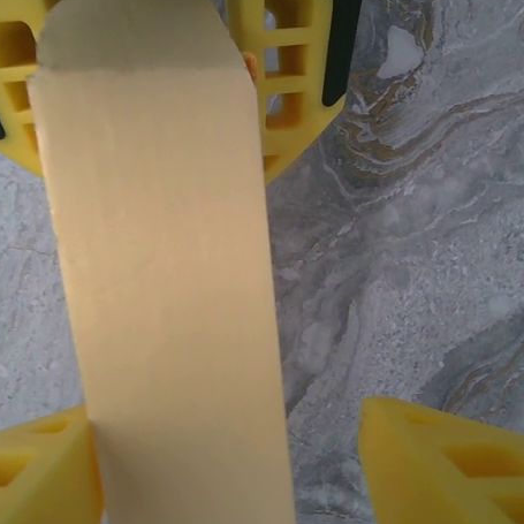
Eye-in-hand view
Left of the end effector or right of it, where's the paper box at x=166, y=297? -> Hmm, left.
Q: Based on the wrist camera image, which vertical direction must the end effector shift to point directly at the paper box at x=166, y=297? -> Camera frame says up.
